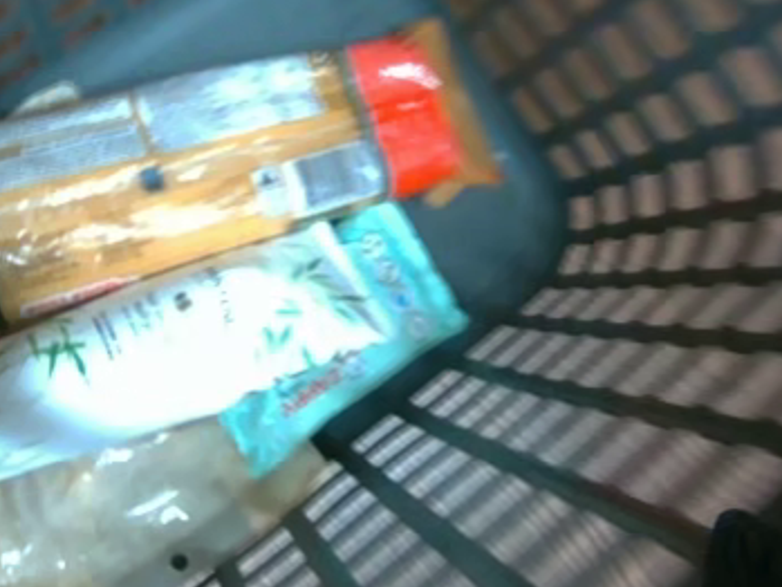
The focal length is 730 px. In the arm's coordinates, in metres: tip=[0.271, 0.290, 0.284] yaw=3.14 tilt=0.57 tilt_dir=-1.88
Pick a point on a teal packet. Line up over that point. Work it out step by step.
Teal packet: pixel (278, 415)
Spot straight below the gripper: (207, 414)
Gap right in the picture ≈ 0.034 m
Gap up in the picture ≈ -0.003 m
Picture right, in the arm's axes = (cos(yaw), sin(yaw)) = (cos(3.14), sin(3.14)) = (-1.000, 0.002)
Picture up, in the arm's axes = (-sin(yaw), cos(yaw)) = (-0.002, -1.000)
Move = gap right × picture right + gap up × picture up = 0.034 × (-1.000, 0.002) + (-0.003) × (-0.002, -1.000) = (-0.034, 0.003) m
New position = tip + move = (0.271, 0.290) + (-0.034, 0.003) = (0.237, 0.293) m
Length of the move = √((-0.034)² + 0.003²) = 0.034 m
Lined up before the move (within 0.02 m)? 0.034 ≥ 0.02, so no
